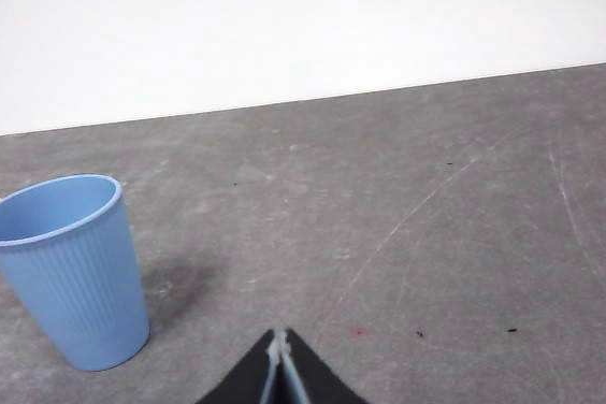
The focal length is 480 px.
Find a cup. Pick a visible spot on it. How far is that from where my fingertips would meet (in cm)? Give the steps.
Where the fingertips would meet: pixel (279, 341), depth ≈ 13.4 cm
Cup: pixel (58, 241), depth ≈ 25.2 cm
Ahead = object depth - fingertip depth = 25.2 - 13.4 = 11.8 cm
Right of the fingertips ≈ -11.5 cm
Down from the fingertips ≈ -2.9 cm
Distance = sqrt(ahead^2 + right^2 + down^2) = sqrt(11.8^2 + (-11.5)^2 + (-2.9)^2) = 16.7 cm
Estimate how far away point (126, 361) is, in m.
0.31
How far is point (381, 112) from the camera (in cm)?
63.7
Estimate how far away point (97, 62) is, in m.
0.74
